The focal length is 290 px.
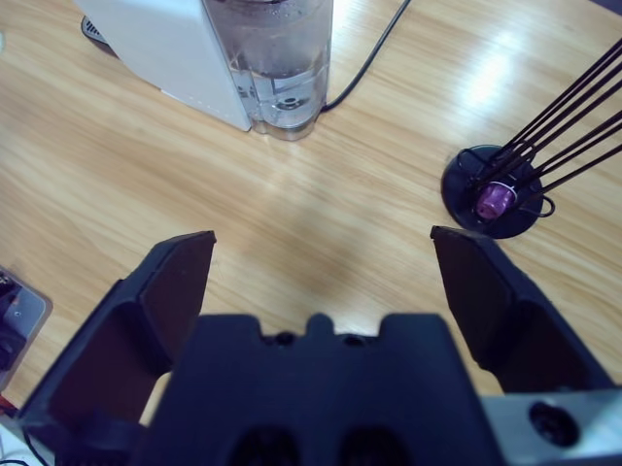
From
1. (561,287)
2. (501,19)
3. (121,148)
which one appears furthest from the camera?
(501,19)

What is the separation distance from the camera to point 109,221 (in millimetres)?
325

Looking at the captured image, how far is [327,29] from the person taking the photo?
24.1 centimetres

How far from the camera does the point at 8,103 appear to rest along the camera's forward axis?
1.169 feet

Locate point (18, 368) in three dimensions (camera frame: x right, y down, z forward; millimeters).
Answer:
(-319, 129, 293)

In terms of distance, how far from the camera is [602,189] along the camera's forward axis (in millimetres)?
333

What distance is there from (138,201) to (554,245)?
47.3 centimetres

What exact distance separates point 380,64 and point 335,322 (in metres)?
0.323

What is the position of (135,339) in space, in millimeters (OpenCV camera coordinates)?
(-47, 24, 73)

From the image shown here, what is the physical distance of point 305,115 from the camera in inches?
12.20

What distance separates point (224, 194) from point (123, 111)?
0.171 m

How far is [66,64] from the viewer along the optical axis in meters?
0.367

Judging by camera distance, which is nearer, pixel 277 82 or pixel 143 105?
pixel 277 82

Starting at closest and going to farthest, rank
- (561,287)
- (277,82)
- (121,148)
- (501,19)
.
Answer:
(277,82), (561,287), (121,148), (501,19)

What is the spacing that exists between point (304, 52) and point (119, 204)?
10.29 inches

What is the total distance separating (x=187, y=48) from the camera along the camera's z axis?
9.61 inches

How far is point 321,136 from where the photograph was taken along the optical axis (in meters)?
0.346

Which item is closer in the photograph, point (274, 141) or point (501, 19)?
point (274, 141)

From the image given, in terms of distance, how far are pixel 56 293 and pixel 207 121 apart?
256 mm

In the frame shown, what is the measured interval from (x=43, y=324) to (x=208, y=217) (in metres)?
0.208

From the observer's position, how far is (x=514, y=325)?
7.6cm

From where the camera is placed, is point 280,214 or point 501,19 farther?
point 501,19

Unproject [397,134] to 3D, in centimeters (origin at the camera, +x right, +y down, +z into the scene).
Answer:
(9.5, -13.5, 34.6)
